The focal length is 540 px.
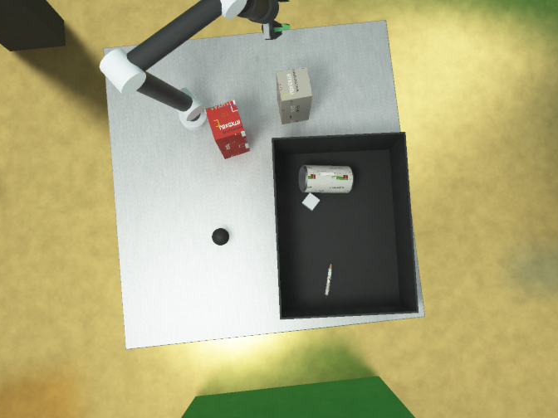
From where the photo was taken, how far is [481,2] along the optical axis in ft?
7.915

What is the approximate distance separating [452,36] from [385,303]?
153.8 cm

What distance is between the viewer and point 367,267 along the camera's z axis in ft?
4.426

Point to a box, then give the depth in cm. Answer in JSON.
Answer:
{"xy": [227, 129], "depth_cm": 118.0}

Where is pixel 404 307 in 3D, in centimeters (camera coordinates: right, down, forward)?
(29.7, 23.2, 128.2)

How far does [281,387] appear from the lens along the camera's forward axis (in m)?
2.229

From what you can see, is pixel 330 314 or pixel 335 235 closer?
pixel 330 314

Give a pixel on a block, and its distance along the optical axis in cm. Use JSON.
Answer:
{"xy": [310, 201], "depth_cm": 134.9}

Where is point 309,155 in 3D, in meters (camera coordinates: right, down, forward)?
(0.077, -0.136, 1.380)

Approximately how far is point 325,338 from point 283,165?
111.5cm

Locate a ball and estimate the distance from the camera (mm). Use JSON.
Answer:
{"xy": [220, 236], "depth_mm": 1320}

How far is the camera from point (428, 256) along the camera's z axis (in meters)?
2.296

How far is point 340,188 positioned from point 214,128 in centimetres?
34.0

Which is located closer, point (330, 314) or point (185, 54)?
point (330, 314)

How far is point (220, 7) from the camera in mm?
975

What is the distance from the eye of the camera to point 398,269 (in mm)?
1342

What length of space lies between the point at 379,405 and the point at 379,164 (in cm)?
87.5

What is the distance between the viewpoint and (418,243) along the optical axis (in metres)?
2.302

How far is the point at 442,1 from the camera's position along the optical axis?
95.07 inches

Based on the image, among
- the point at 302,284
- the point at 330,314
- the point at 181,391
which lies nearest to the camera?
the point at 330,314
